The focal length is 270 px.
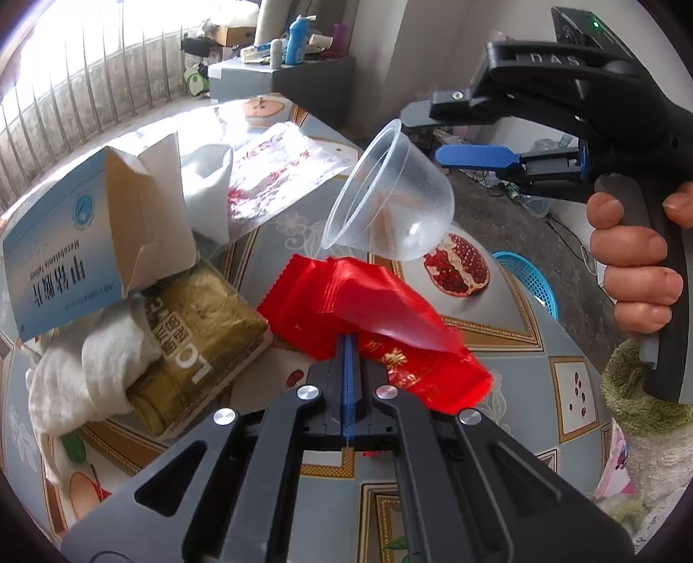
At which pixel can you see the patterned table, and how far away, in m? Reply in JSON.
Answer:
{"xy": [498, 347], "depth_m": 0.147}

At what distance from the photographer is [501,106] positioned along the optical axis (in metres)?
0.09

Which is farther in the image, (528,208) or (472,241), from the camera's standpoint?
(528,208)

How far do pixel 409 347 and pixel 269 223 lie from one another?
0.396ft

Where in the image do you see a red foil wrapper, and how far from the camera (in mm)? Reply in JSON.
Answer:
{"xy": [368, 312], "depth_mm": 110}

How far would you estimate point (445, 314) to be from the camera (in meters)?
0.15

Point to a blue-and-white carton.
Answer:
(82, 234)

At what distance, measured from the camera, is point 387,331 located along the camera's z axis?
0.356ft

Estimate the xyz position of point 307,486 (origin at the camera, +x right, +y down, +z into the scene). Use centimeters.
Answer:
(-1.9, 9.6, 9.2)

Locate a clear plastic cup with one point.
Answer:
[390,199]

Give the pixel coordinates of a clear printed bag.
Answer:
[277,173]

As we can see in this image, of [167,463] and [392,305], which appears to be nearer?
[167,463]

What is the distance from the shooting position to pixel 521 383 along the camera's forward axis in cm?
13.4

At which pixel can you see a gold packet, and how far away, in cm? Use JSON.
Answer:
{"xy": [199, 338], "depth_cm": 9.4}

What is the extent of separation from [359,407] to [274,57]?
36.84 inches

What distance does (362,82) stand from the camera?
3.455 feet

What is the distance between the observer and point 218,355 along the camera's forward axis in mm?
93

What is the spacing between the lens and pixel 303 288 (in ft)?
0.39

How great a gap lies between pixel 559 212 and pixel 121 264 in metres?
1.77

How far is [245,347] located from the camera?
0.331 feet

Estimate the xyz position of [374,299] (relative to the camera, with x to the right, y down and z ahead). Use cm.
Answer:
(1.0, 1.0, 11.1)

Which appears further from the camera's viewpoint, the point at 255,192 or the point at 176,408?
the point at 255,192

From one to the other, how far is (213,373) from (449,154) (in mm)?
189
